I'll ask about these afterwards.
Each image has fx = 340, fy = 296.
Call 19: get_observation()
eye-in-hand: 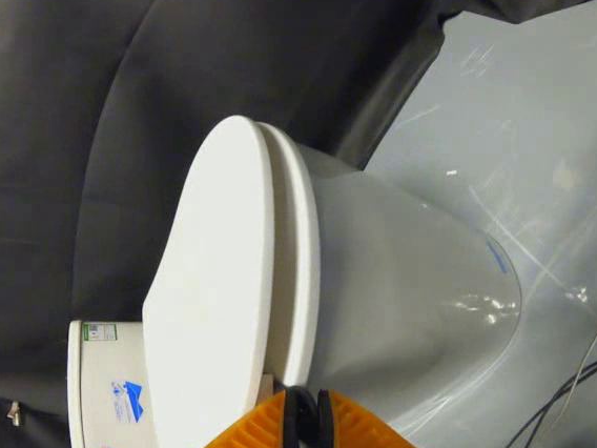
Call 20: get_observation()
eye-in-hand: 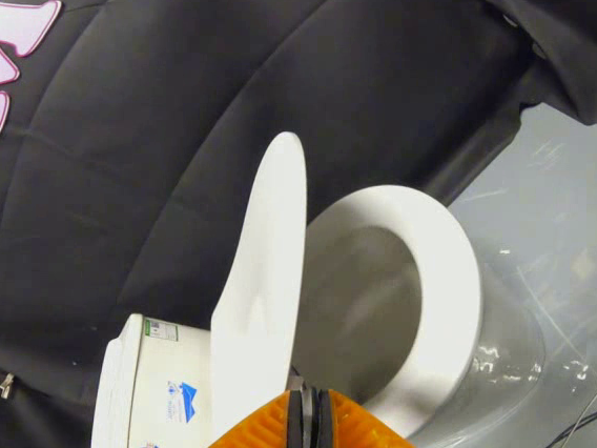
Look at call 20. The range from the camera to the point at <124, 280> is 817 mm.
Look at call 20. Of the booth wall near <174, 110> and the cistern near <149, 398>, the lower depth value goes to the cistern.
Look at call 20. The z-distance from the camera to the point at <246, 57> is 604 mm.
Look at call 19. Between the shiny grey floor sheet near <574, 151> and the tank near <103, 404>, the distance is 891 mm.
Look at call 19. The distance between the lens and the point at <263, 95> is 660 mm.
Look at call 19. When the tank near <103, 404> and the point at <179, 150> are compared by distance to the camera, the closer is the tank near <103, 404>.
